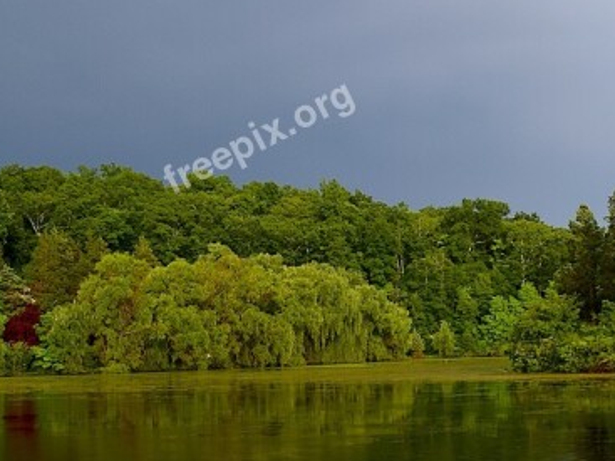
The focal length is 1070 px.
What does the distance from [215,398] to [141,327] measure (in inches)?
885

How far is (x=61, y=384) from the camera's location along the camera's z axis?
51.9 metres

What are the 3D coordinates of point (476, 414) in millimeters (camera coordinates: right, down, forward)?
(4722, 5140, 30164)

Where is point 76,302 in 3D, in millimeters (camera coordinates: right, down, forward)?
(-13902, 4323, 64361)

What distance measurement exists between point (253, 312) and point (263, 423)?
33.7 meters

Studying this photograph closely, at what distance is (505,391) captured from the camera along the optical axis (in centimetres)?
3934

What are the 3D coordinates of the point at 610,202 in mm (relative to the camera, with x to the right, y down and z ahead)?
(16156, -1527, 57209)

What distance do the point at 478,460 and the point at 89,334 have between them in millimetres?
44687

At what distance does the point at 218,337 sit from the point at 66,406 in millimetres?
25233

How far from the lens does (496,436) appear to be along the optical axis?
80.7 feet

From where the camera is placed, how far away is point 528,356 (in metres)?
51.2

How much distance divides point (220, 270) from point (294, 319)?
17.7 ft

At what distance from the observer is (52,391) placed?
4651 cm

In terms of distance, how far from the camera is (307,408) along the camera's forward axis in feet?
112

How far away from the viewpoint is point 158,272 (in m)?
63.6

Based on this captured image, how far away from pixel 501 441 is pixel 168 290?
41.6 meters

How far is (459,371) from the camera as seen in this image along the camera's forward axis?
57076 millimetres

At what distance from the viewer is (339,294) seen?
68.6 m
